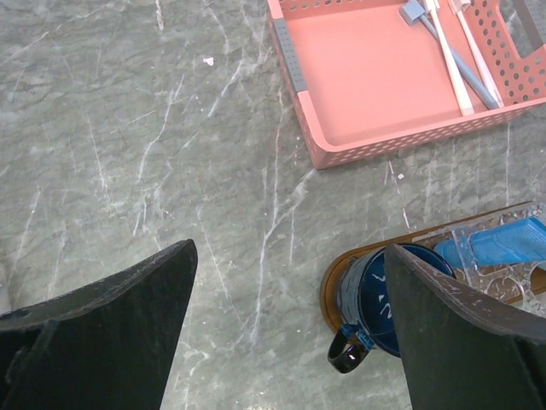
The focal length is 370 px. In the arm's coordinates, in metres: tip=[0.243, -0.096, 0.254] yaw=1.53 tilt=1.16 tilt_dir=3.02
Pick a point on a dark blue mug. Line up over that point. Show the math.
Dark blue mug: at (367, 332)
Where the gripper would land: (255, 283)
Gap right in the picture: about 0.079 m
Gap up in the picture: about -0.041 m
Picture right, in the arm's axes = (cos(yaw), sin(yaw)) = (cos(1.53), sin(1.53)) = (0.041, 0.999)
Picture up, in the arm's axes = (-sin(yaw), cos(yaw)) = (-0.999, 0.041)
Move = gap right * picture right + gap up * picture up = 0.079 * (0.041, 0.999) + (-0.041) * (-0.999, 0.041) = (0.044, 0.077) m
Goal = tip + move = (0.243, -0.096) + (0.044, 0.077) = (0.287, -0.019) m
Length of the move = sqrt(0.044^2 + 0.077^2) = 0.089 m
Lined up before the move (within 0.02 m)? 0.089 >= 0.02, so no
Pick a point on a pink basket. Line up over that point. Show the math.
Pink basket: at (362, 61)
Where the gripper would land: (255, 283)
Gap right in the picture: about 0.118 m
Gap up in the picture: about 0.271 m
Picture right, in the arm's axes = (cos(yaw), sin(yaw)) = (cos(1.53), sin(1.53)) = (0.041, 0.999)
Picture up, in the arm's axes = (-sin(yaw), cos(yaw)) = (-0.999, 0.041)
Move = gap right * picture right + gap up * picture up = 0.118 * (0.041, 0.999) + 0.271 * (-0.999, 0.041) = (-0.266, 0.129) m
Goal = tip + move = (0.243, -0.096) + (-0.266, 0.129) = (-0.023, 0.033) m
Length of the move = sqrt((-0.266)^2 + 0.129^2) = 0.296 m
Lined up before the move (within 0.02 m)? 0.296 >= 0.02, so no
